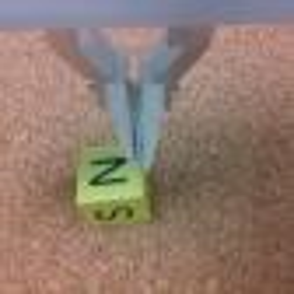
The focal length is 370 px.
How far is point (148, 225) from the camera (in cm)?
21.3
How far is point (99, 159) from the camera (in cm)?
20.1
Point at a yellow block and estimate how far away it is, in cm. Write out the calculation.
Pixel: (110, 190)
Endpoints: (113, 148), (113, 222)
Size in pixels = 222 - 148 = 74 px
Physical size ~ 4.1 cm
Distance from the camera = focal length * physical size / size in pixels = 370 * 4.1 / 74 = 20.5 cm
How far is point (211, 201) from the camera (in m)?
0.217
